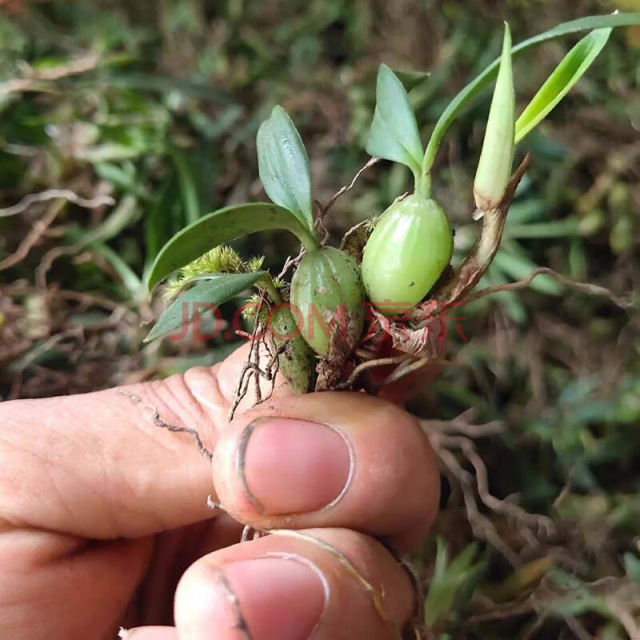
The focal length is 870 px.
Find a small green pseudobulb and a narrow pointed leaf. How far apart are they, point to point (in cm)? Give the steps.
Small green pseudobulb: pixel (406, 254), depth ≈ 10.5 cm
Narrow pointed leaf: pixel (498, 138), depth ≈ 10.0 cm
Difference in the image plane ≈ 1.6 cm
Depth difference = 10.5 − 10.0 = 0.5 cm
Distance = √(difference in the image plane² + depth difference²) = √(1.6² + 0.5²) = 1.7 cm
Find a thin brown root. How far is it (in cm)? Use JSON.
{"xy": [562, 281], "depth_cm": 11.6}
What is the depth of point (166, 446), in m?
0.13
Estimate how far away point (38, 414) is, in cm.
12.9
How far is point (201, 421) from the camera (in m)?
0.14
